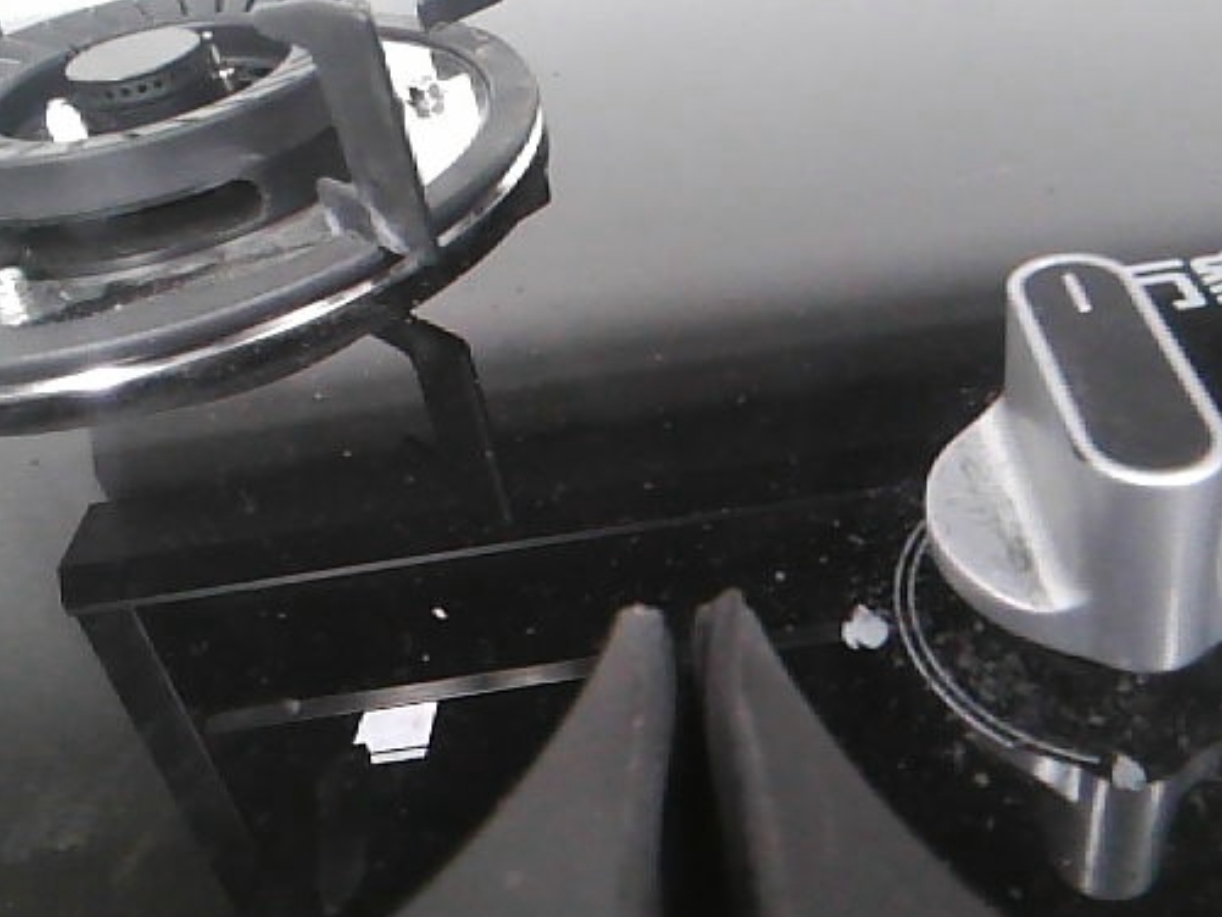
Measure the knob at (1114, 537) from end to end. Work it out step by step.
Actual size ≈ 4.0 cm
Endpoints: (1005, 375), (1198, 660)
Size in the image = √((1198 - 1005)² + (660 - 375)²) = 344 px
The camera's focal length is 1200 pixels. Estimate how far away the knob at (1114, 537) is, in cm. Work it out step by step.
Depth = focal length · actual size / size in the image = 1200 · 4.0 / 344 = 14.0 cm
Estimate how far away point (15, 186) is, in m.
0.27
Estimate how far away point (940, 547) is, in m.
0.15
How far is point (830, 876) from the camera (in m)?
0.07
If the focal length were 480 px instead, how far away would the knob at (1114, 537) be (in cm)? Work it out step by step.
Depth = focal length · actual size / size in the image = 480 · 4.0 / 344 = 5.6 cm
